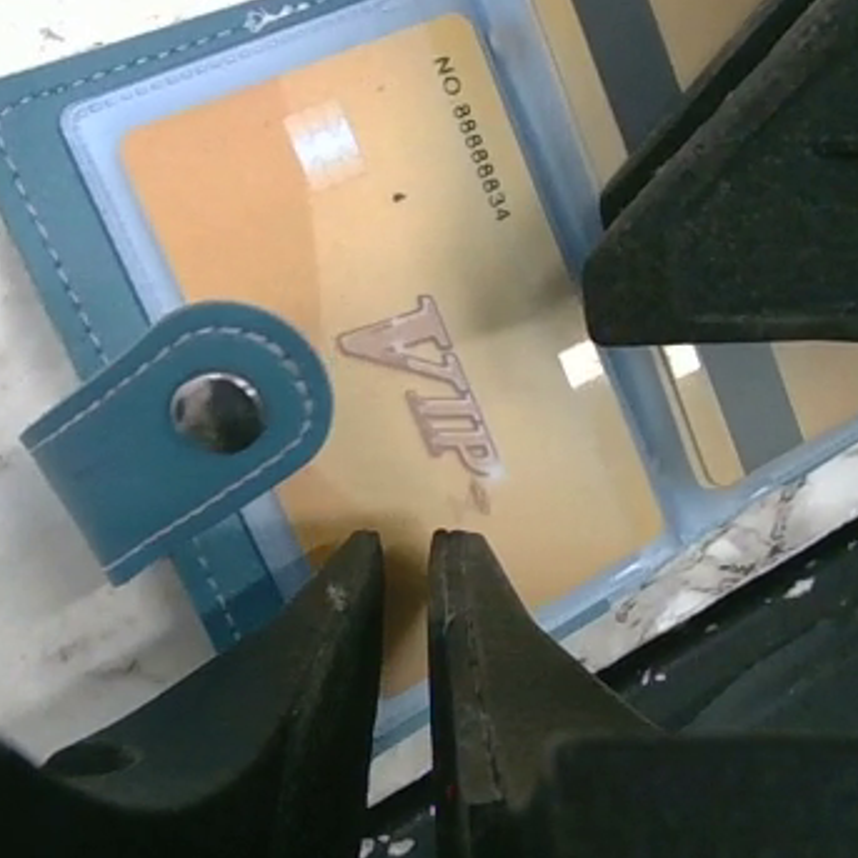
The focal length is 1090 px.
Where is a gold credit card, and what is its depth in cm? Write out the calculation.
Position in the image: (336, 193)
Edges: (286, 72), (522, 597)
Span in pixels = √((522 - 286)² + (597 - 72)²) = 576 px
Real span ≈ 8.3 cm
Depth = focal length · real span / span in pixels = 1090 · 8.3 / 576 = 15.7 cm
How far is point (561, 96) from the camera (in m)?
0.161
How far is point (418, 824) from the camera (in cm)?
16.9
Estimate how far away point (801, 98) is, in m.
0.121
